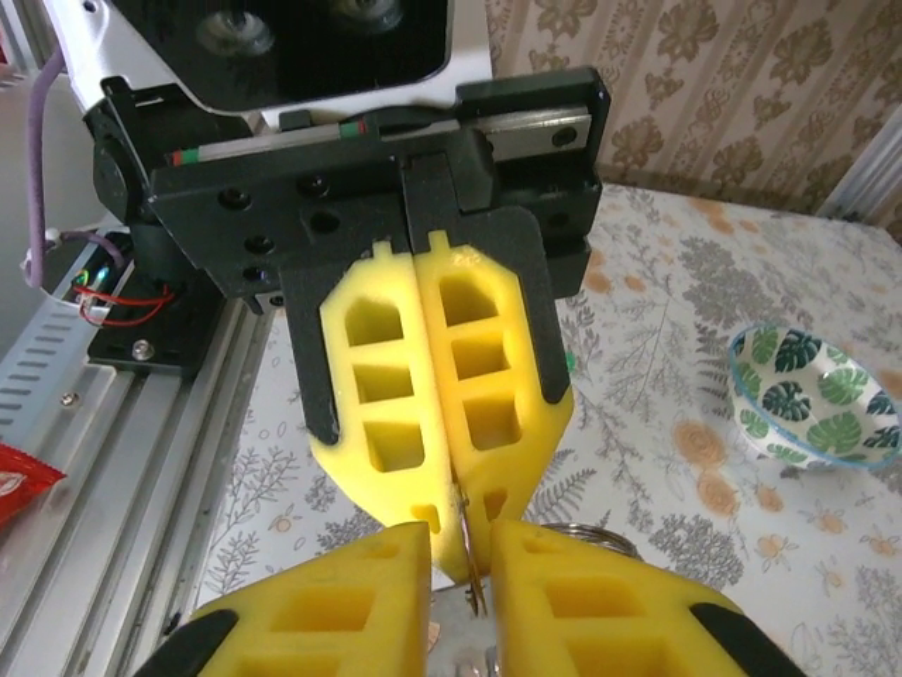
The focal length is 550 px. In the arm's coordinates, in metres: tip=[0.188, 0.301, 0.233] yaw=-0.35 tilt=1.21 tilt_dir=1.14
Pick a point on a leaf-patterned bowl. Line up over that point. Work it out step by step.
Leaf-patterned bowl: at (806, 402)
Spot straight below the gripper: (454, 563)
Error right in the picture ≈ 0.324 m
Error up in the picture ≈ 0.220 m
Picture right, in the arm's axes = (cos(yaw), sin(yaw)) = (cos(-0.35), sin(-0.35)) = (0.939, -0.343)
Picture up, in the arm's axes = (-sin(yaw), cos(yaw)) = (0.343, 0.939)
Move = error right × picture right + error up × picture up = 0.324 × (0.939, -0.343) + 0.220 × (0.343, 0.939) = (0.380, 0.095) m
New position = tip + move = (0.188, 0.301) + (0.380, 0.095) = (0.568, 0.396) m
Length of the move = √(0.380² + 0.095²) = 0.392 m
Lined up to begin with (within 0.02 m)? 0.392 ≥ 0.02, so no
